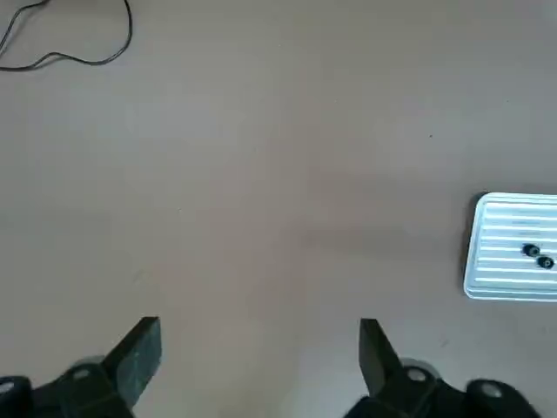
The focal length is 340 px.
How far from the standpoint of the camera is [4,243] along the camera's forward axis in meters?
0.605

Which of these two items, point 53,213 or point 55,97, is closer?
point 55,97

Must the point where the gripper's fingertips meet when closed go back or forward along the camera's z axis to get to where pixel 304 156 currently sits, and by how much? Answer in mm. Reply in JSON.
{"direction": "forward", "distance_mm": 425}

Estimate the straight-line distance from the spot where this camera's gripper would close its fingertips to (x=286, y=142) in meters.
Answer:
0.454

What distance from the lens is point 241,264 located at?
24.25 inches

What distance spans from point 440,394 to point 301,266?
1.733ft

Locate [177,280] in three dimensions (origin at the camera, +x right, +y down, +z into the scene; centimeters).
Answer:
(-18.9, 12.3, 62.1)

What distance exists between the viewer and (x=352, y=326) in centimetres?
64.1

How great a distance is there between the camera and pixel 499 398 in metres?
0.085

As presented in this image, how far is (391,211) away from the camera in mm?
600

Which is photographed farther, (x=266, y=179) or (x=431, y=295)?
(x=431, y=295)

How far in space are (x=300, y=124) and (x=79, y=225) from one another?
0.431 m

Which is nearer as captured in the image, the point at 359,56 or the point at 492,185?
the point at 359,56

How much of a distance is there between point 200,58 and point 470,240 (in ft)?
1.840

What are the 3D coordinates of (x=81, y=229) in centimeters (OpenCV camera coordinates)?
(-35.6, 2.8, 60.2)

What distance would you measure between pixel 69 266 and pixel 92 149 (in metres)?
0.222

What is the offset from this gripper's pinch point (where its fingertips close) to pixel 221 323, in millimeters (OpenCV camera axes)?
(-102, 157, 482)

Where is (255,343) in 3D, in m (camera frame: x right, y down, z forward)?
(-0.047, 0.249, 0.647)

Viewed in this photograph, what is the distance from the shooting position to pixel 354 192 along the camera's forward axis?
1.946ft

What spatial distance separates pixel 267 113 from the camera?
567 millimetres

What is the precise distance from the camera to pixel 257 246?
61.0cm

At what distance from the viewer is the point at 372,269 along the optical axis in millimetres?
620

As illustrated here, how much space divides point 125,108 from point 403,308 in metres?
0.611

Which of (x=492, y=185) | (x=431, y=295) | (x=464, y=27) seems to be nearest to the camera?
(x=464, y=27)

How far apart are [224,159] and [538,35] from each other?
55.2cm

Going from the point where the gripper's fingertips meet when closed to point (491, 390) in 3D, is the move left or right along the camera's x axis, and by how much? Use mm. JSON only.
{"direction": "right", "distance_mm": 64}

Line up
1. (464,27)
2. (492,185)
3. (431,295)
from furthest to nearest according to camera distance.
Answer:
1. (431,295)
2. (492,185)
3. (464,27)
